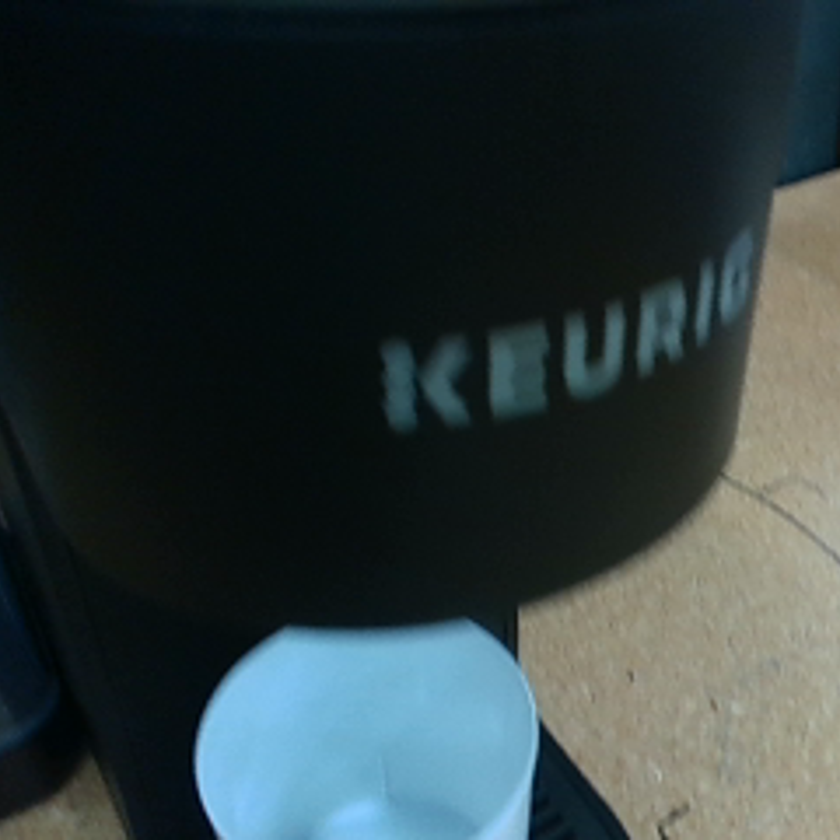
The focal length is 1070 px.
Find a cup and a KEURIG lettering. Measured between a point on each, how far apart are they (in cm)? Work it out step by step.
Cup: pixel (365, 736), depth ≈ 28.6 cm
KEURIG lettering: pixel (572, 351), depth ≈ 12.4 cm
Offset in the image plane ≈ 10.6 cm
Depth offset = 28.6 − 12.4 = 16.2 cm
Distance = √(offset in the image plane² + depth offset²) = √(10.6² + 16.2²) = 19.4 cm
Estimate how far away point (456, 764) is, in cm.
28.3
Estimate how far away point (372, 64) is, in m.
0.098
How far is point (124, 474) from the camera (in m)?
0.131
